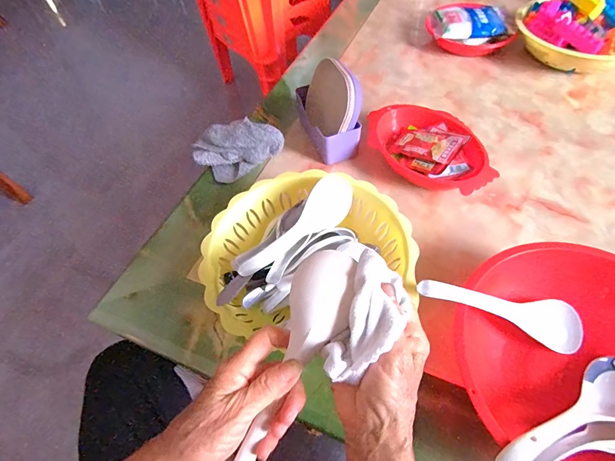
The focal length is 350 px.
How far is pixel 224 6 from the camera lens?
123.1 centimetres

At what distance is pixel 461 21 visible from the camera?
71.9 cm

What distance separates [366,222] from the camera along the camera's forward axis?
0.474 m

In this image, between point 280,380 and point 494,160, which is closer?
point 280,380

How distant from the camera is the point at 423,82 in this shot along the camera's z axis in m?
0.703

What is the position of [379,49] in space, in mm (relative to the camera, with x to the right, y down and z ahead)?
(163, -407, 778)

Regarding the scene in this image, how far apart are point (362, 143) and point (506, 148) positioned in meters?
0.241

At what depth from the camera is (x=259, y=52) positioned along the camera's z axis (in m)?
1.214

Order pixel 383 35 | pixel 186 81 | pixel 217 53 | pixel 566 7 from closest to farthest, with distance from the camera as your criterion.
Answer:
pixel 566 7, pixel 383 35, pixel 217 53, pixel 186 81

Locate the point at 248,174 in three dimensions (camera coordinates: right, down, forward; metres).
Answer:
(-0.097, -0.092, 0.579)

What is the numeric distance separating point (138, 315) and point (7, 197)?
1173mm

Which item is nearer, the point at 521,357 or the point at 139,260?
the point at 521,357

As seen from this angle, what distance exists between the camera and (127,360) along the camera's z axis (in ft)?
1.804

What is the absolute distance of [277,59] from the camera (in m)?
1.226

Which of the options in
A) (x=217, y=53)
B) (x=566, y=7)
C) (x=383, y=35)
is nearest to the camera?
(x=566, y=7)

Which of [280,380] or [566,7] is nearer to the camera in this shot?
[280,380]

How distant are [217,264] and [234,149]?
22.0 centimetres

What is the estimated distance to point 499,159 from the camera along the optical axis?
1.841ft

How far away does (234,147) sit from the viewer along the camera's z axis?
0.564 meters

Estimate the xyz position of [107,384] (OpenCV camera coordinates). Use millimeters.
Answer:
(-299, 232, 531)

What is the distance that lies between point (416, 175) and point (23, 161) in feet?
5.424

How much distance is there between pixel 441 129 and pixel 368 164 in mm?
131

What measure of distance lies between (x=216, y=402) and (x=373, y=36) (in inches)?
32.85
